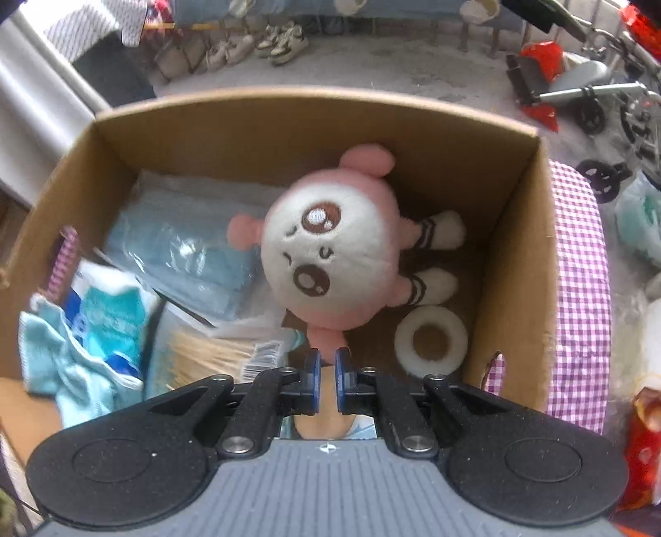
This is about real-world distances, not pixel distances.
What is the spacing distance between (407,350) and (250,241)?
128 mm

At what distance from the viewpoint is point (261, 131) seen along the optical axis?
0.184 m

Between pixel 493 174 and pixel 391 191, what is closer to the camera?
pixel 493 174

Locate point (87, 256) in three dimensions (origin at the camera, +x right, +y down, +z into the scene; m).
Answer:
(-0.259, -0.028, 0.256)

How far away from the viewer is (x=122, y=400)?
181mm

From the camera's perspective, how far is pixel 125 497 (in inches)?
1.25

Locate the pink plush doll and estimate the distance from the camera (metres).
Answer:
(331, 256), 0.157 metres

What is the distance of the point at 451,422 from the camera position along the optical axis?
0.068 m

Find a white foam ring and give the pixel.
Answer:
[431,340]

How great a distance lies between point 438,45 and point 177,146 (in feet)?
4.999

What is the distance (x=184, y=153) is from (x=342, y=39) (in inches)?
58.90

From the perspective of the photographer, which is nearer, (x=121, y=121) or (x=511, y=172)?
(x=511, y=172)

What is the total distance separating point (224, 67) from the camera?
50.30 inches

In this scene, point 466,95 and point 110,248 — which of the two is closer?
point 110,248

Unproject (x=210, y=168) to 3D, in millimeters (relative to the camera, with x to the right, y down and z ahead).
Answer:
(-102, -98, 240)

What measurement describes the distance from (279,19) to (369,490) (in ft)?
5.942

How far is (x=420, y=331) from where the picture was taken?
0.195 meters

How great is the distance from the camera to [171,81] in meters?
1.347

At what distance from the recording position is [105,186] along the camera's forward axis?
0.841 feet
